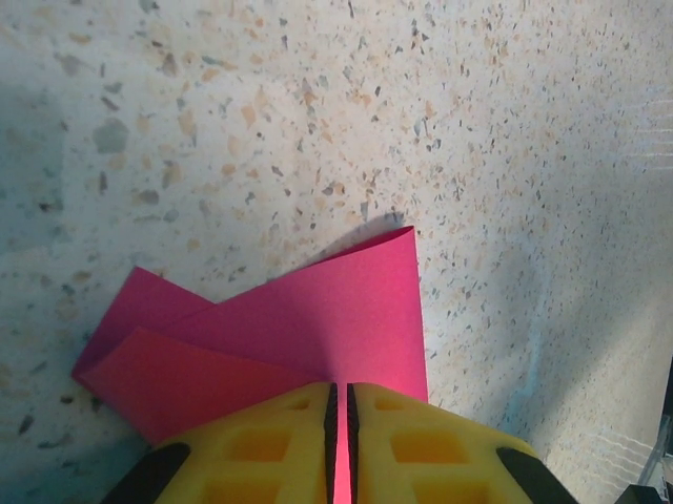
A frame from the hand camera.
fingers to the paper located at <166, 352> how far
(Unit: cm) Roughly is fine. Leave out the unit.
4

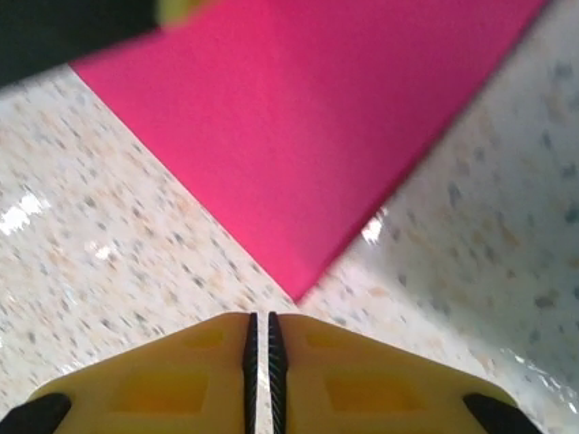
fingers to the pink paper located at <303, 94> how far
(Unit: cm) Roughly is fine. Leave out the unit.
5

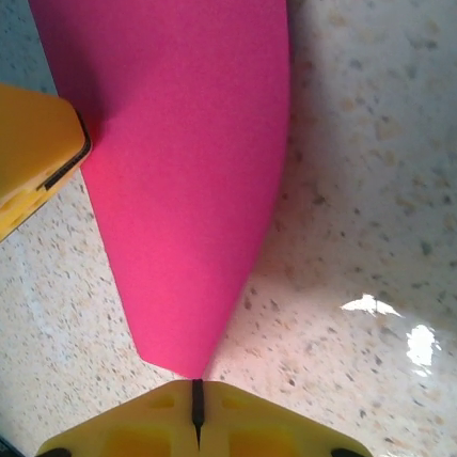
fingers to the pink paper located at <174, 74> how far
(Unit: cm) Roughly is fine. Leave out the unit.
9

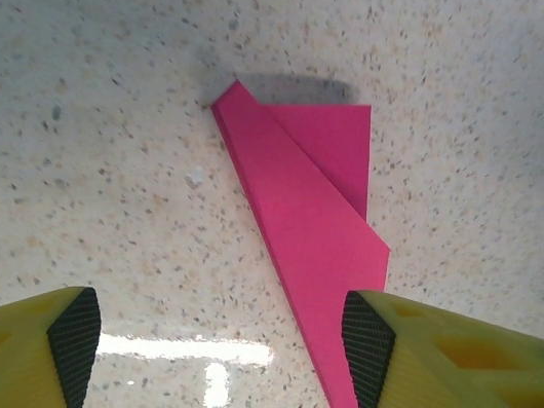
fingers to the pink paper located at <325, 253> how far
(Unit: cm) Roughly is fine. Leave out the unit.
11

